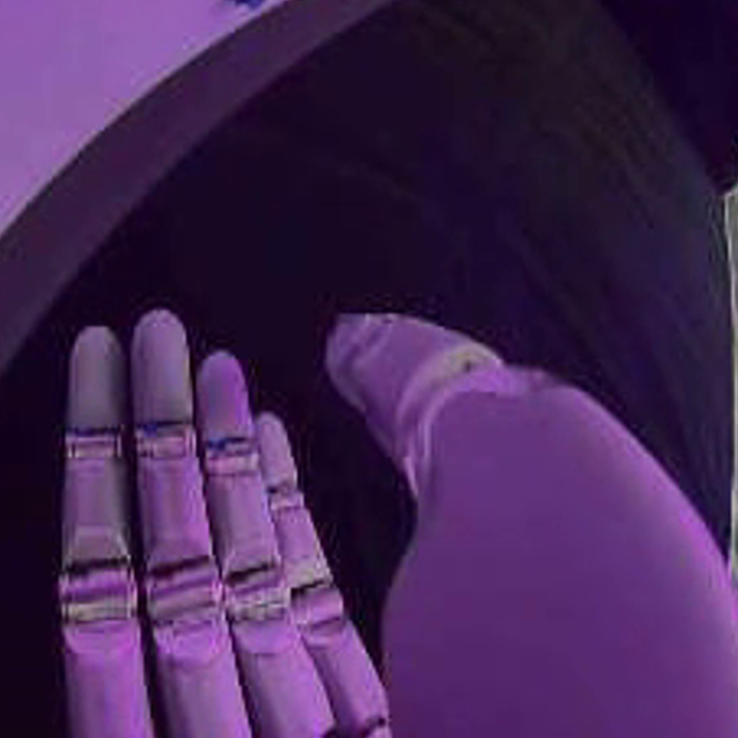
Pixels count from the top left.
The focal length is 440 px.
**How much larger is the depth of the surface at (x=207, y=40) than that of the surface at (x=40, y=191)?
(A) 10.1 centimetres
(B) 3.8 centimetres
(C) 6.2 centimetres
(D) 2.3 centimetres**
(C) 6.2 centimetres

**How much larger is the depth of the surface at (x=246, y=21) than that of the surface at (x=151, y=50)?
(A) 12.1 centimetres
(B) 7.2 centimetres
(C) 34.3 centimetres
(D) 20.4 centimetres**
(B) 7.2 centimetres

**How much larger is the depth of the surface at (x=213, y=80) than that of the surface at (x=47, y=142)?
(A) 3.0 centimetres
(B) 28.5 centimetres
(C) 13.4 centimetres
(D) 6.3 centimetres**
(C) 13.4 centimetres

**What is the depth value of the surface at (x=47, y=148)?
(A) 19.1 centimetres
(B) 34.5 centimetres**
(A) 19.1 centimetres

**Q: distance between the surface at (x=151, y=50) and the surface at (x=40, y=191)?
(A) 14.9 centimetres
(B) 8.7 centimetres**
(B) 8.7 centimetres

